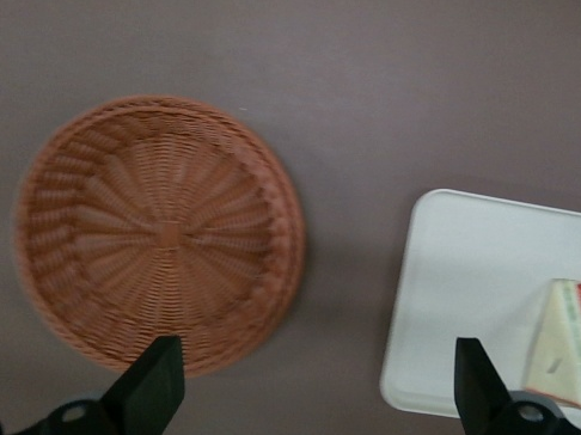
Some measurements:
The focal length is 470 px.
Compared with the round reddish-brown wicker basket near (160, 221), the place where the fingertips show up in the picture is lower.
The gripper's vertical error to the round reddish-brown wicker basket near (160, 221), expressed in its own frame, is 0.035 m down.
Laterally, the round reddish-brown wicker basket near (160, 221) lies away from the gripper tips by 0.203 m to the left.
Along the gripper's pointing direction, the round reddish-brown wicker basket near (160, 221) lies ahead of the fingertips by 0.349 m.
